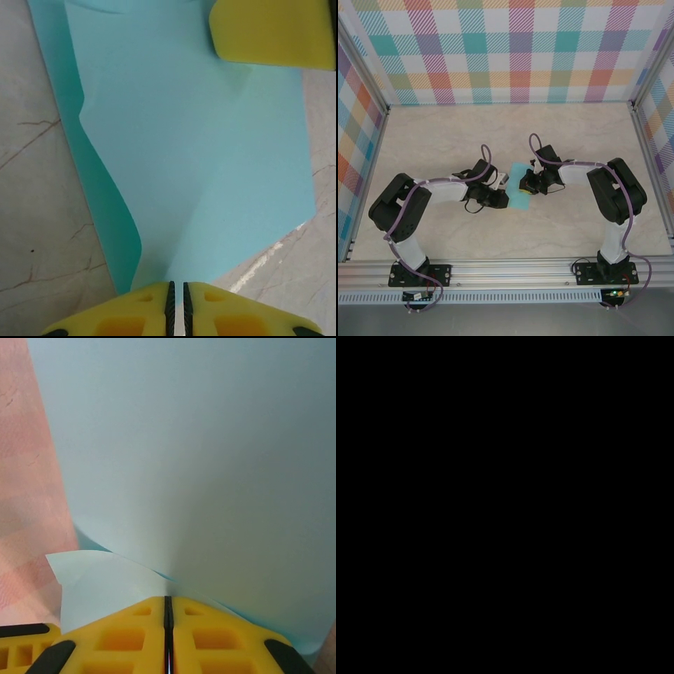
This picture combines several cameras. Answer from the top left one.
| Gripper-view vertical move to the sheet at column 196, row 153 | up |
| the sheet at column 196, row 153 L-R distance from jaws | right 0.2 in |
| the sheet at column 196, row 153 approach depth from the gripper tips | 0.9 in |
